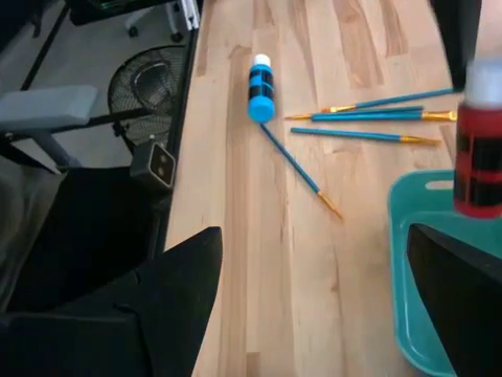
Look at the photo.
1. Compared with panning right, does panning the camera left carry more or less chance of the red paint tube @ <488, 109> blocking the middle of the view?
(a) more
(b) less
b
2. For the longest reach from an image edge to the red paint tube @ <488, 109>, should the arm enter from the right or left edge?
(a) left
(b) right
a
